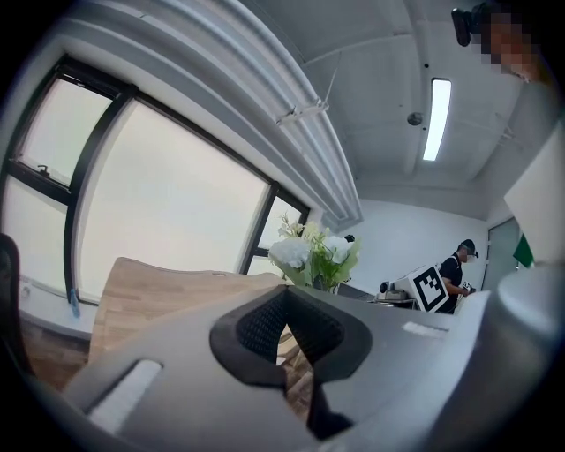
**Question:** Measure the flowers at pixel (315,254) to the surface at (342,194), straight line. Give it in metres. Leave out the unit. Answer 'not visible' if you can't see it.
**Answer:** 1.87

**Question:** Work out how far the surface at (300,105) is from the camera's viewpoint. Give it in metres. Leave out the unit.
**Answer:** 0.71

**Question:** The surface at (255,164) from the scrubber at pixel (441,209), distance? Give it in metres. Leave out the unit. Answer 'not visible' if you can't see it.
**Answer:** not visible

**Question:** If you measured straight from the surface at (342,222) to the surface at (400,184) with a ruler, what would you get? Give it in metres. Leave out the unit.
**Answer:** 1.56

